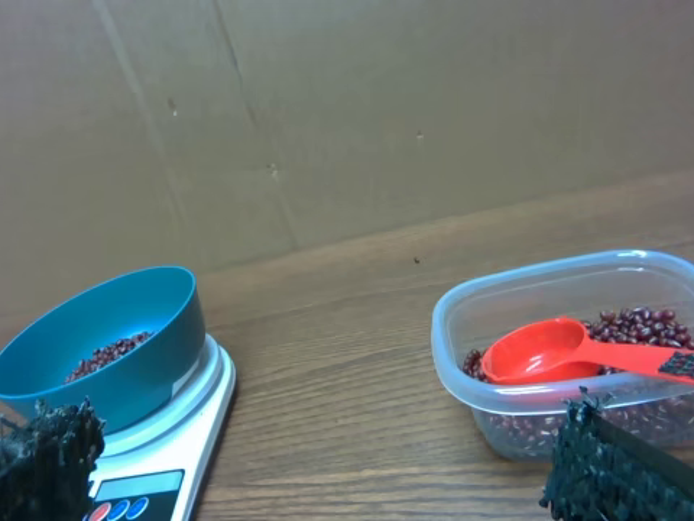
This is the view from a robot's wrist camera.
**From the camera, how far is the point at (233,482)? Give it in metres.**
0.324

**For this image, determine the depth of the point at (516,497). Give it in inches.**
10.4

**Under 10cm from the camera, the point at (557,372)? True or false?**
false

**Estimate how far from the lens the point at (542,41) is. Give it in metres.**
0.517

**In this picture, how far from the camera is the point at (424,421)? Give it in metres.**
0.329

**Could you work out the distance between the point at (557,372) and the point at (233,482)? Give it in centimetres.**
22.5

